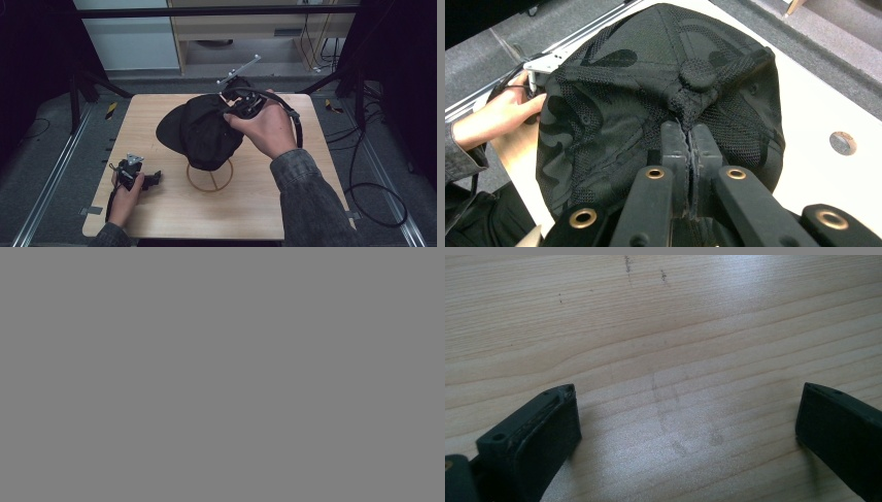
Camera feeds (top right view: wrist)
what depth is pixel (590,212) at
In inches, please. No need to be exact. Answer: 2 inches
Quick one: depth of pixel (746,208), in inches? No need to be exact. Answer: 2 inches
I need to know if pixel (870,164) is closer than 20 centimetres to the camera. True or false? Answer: false
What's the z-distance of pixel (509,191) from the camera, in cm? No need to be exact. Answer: 48 centimetres
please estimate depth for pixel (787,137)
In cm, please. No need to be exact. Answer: 43 centimetres
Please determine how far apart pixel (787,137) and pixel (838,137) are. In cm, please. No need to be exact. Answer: 10 centimetres
